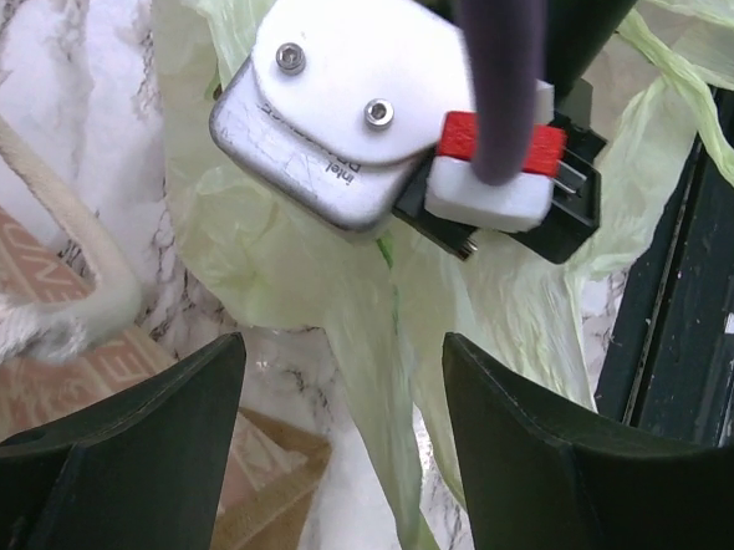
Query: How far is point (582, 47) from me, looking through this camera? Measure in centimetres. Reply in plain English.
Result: From where the picture was taken, point (582, 47) is about 14.5 centimeters away.
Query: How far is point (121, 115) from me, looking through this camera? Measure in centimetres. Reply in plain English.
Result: From where the picture was taken, point (121, 115) is about 34.4 centimeters away.
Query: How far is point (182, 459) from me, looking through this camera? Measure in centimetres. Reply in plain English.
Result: From where the picture was taken, point (182, 459) is about 9.9 centimeters away.
